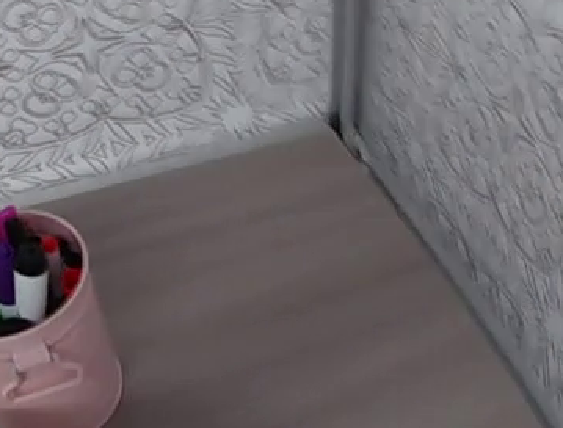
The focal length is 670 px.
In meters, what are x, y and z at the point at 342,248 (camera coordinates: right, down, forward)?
(0.045, 0.025, 0.488)

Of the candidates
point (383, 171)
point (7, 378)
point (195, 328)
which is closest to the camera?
point (7, 378)

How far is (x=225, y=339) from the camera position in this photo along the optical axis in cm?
42.8

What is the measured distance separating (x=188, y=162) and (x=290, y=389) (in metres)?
0.238

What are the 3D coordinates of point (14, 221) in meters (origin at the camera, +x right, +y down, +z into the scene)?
(-0.133, 0.005, 0.315)

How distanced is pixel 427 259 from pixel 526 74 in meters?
0.151

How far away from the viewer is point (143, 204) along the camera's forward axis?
1.707 feet

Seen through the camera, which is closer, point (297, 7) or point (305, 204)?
point (305, 204)

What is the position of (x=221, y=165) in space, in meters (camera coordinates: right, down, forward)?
(-0.050, -0.041, 0.556)

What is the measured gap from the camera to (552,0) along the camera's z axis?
369 mm

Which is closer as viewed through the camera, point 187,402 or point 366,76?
point 187,402

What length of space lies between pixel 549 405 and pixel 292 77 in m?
0.369

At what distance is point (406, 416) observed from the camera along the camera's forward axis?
386mm

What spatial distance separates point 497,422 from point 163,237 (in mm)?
277

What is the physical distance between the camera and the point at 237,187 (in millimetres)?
535

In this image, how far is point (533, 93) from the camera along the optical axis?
0.412m

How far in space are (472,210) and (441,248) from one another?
0.179 feet

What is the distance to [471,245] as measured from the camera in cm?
52.0

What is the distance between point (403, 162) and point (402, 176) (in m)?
0.013

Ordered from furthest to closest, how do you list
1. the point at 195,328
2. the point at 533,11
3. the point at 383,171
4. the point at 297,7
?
the point at 383,171 → the point at 297,7 → the point at 195,328 → the point at 533,11

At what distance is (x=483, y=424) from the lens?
379mm

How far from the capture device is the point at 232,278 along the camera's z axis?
0.467m

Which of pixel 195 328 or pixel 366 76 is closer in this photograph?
pixel 195 328
